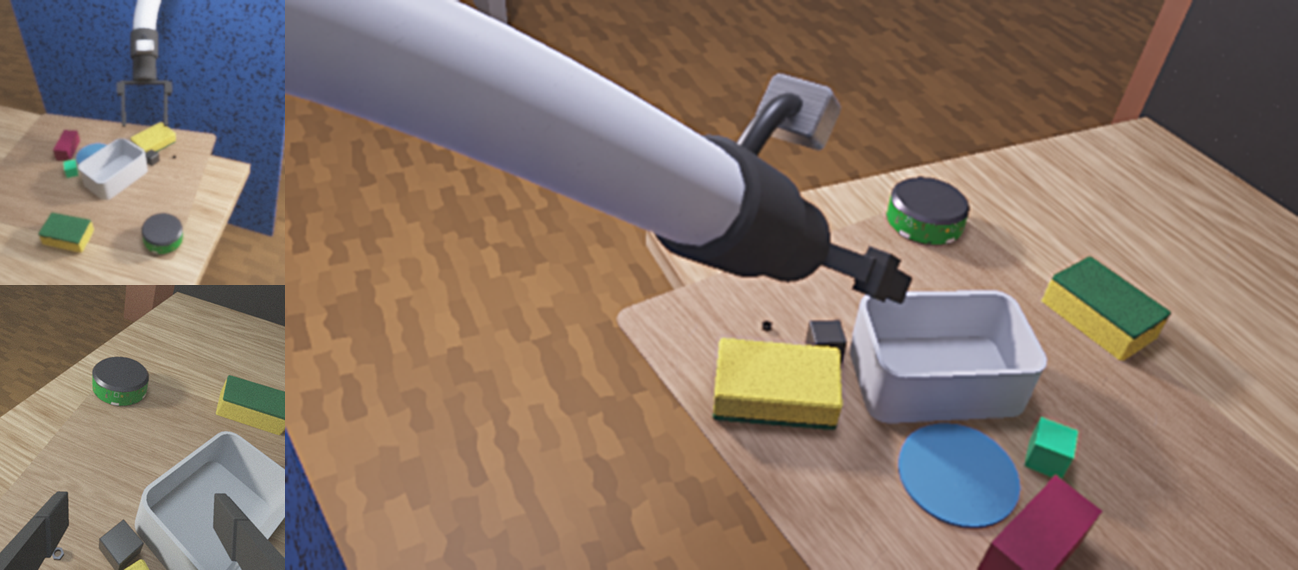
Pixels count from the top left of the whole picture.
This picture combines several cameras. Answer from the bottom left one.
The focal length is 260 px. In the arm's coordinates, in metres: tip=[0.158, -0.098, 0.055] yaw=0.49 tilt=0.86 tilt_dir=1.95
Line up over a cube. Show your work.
Cube: pixel (120, 545)
Spot straight below the gripper: (128, 550)
Offset right in the picture ≈ -0.007 m
Offset up in the picture ≈ 0.004 m
Picture right, in the arm's axes = (cos(yaw), sin(yaw)) = (cos(0.49), sin(0.49)) = (0.882, 0.471)
Picture up, in the arm's axes = (-sin(yaw), cos(yaw)) = (-0.471, 0.882)
Move = offset right × picture right + offset up × picture up = -0.007 × (0.882, 0.471) + 0.004 × (-0.471, 0.882) = (-0.008, 0.000) m
Goal = tip + move = (0.158, -0.098) + (-0.008, 0.000) = (0.150, -0.098) m
Length of the move = √((-0.008)² + 0.000²) = 0.008 m
Lined up already (within 0.02 m)? 0.008 < 0.02, so yes
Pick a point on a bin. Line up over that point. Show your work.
Bin: pixel (194, 498)
Spot straight below the gripper: (128, 550)
Offset right in the picture ≈ 0.074 m
Offset up in the picture ≈ 0.067 m
Picture right, in the arm's axes = (cos(yaw), sin(yaw)) = (cos(0.49), sin(0.49)) = (0.882, 0.471)
Picture up, in the arm's axes = (-sin(yaw), cos(yaw)) = (-0.471, 0.882)
Move = offset right × picture right + offset up × picture up = 0.074 × (0.882, 0.471) + 0.067 × (-0.471, 0.882) = (0.034, 0.094) m
Goal = tip + move = (0.158, -0.098) + (0.034, 0.094) = (0.192, -0.004) m
Length of the move = √(0.034² + 0.094²) = 0.100 m
Lined up already (within 0.02 m)? 0.100 ≥ 0.02, so no
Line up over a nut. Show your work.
Nut: pixel (59, 556)
Spot straight below the gripper: (128, 550)
Offset right in the picture ≈ -0.061 m
Offset up in the picture ≈ -0.002 m
Picture right, in the arm's axes = (cos(yaw), sin(yaw)) = (cos(0.49), sin(0.49)) = (0.882, 0.471)
Picture up, in the arm's axes = (-sin(yaw), cos(yaw)) = (-0.471, 0.882)
Move = offset right × picture right + offset up × picture up = -0.061 × (0.882, 0.471) + (-0.002) × (-0.471, 0.882) = (-0.053, -0.030) m
Goal = tip + move = (0.158, -0.098) + (-0.053, -0.030) = (0.105, -0.128) m
Length of the move = √((-0.053)² + (-0.030)²) = 0.061 m
Lined up already (within 0.02 m)? 0.061 ≥ 0.02, so no
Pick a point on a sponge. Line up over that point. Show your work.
Sponge: pixel (255, 405)
Spot straight below the gripper: (128, 550)
Offset right in the picture ≈ 0.170 m
Offset up in the picture ≈ 0.200 m
Picture right, in the arm's axes = (cos(yaw), sin(yaw)) = (cos(0.49), sin(0.49)) = (0.882, 0.471)
Picture up, in the arm's axes = (-sin(yaw), cos(yaw)) = (-0.471, 0.882)
Move = offset right × picture right + offset up × picture up = 0.170 × (0.882, 0.471) + 0.200 × (-0.471, 0.882) = (0.056, 0.256) m
Goal = tip + move = (0.158, -0.098) + (0.056, 0.256) = (0.214, 0.158) m
Length of the move = √(0.056² + 0.256²) = 0.262 m
Lined up already (within 0.02 m)? 0.262 ≥ 0.02, so no
